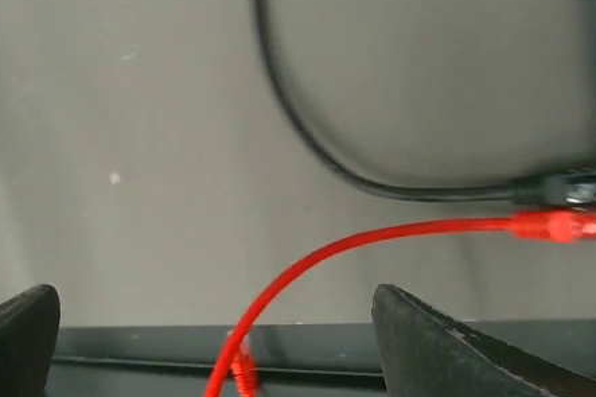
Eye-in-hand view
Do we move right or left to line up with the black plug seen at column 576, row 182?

right

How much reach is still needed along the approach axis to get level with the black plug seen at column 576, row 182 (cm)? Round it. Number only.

6

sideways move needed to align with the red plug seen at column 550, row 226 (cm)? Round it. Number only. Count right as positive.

13

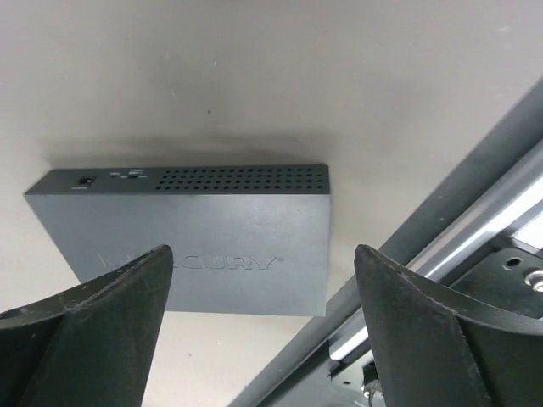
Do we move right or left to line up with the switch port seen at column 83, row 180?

left

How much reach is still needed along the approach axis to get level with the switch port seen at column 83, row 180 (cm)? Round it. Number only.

5

